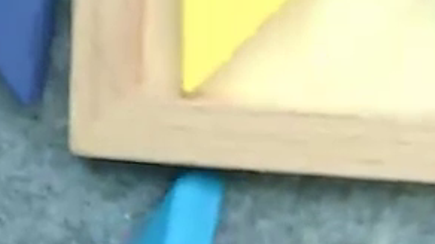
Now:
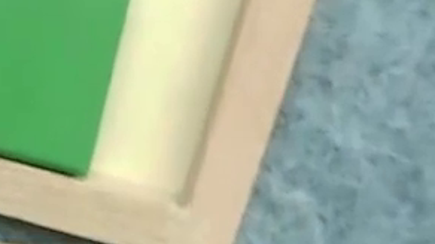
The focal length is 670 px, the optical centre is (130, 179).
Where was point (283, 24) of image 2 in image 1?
out of view
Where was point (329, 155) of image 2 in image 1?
out of view
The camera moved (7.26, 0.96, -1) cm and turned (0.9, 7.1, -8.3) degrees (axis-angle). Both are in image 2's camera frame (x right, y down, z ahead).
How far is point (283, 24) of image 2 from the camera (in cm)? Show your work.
Same point in image 1: out of view, so can't triangulate
Estimated depth ≈ 10.6 cm
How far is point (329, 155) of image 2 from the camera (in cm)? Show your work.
Same point in image 1: out of view, so can't triangulate
Estimated depth ≈ 11.9 cm
